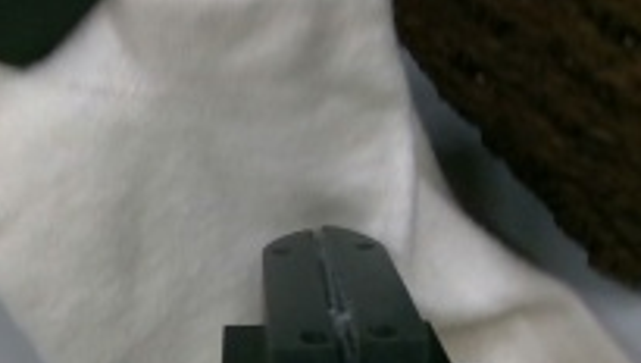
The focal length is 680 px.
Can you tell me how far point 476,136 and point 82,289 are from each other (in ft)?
0.300

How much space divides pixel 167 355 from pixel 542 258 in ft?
0.246

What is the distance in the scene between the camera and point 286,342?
73mm

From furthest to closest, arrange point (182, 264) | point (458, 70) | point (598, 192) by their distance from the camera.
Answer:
point (458, 70) → point (598, 192) → point (182, 264)

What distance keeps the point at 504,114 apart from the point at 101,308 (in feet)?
0.279

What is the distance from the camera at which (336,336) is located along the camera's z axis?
0.076m

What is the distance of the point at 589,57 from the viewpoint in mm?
113

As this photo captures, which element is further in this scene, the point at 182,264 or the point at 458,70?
the point at 458,70

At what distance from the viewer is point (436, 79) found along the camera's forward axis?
0.155 metres

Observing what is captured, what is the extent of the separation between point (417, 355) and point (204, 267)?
41 mm

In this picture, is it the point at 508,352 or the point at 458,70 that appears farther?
the point at 458,70

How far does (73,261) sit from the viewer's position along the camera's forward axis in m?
0.097

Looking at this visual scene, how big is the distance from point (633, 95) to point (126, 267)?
0.080 meters

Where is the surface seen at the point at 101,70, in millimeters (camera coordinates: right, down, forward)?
(-34, -17, 103)

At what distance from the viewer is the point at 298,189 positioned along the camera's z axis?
0.103 meters

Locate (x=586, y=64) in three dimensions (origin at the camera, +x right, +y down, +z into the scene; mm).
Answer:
(42, -18, 114)

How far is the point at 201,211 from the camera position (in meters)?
0.101

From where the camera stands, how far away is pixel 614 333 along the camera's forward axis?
0.124m

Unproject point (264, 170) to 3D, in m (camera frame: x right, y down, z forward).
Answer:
(-0.009, -0.001, 0.101)

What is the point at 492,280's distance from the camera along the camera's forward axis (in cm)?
10.9

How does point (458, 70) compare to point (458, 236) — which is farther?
point (458, 70)

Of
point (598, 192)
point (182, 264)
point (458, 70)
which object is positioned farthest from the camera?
point (458, 70)
